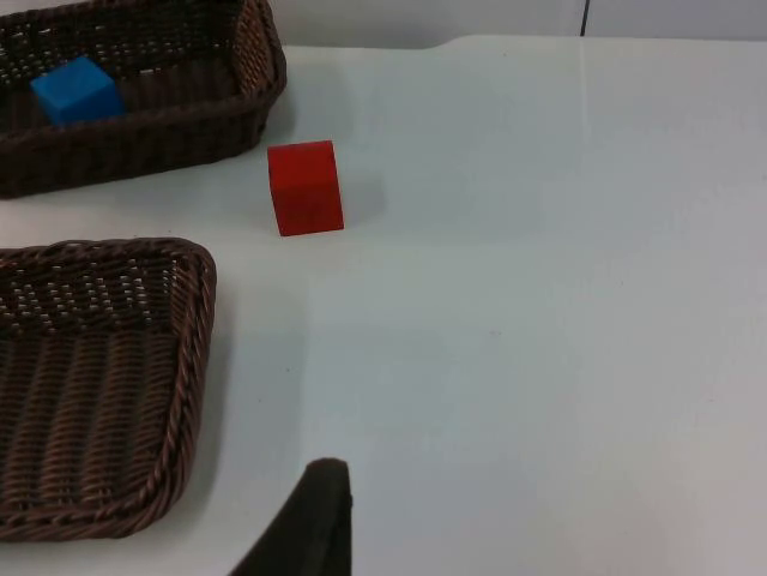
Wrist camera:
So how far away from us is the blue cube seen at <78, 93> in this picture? Around 57.2 centimetres.
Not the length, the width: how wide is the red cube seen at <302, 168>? Approximately 4.9 centimetres.
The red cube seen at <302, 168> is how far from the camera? About 53.4 centimetres from the camera.
